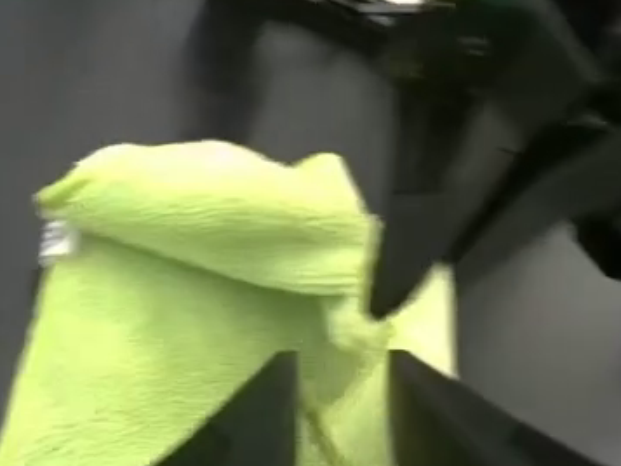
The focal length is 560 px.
Looking at the image, is the green towel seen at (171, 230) situated on the gripper's left or right? Use a full sentence. In this image, the green towel sits on the gripper's left.
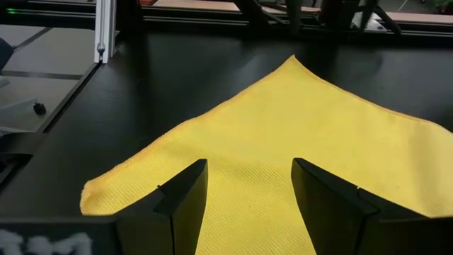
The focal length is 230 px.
Looking at the image, is the yellow microfiber towel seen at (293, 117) situated on the gripper's left or right? Use a full sentence. In this image, the yellow microfiber towel sits on the gripper's right.
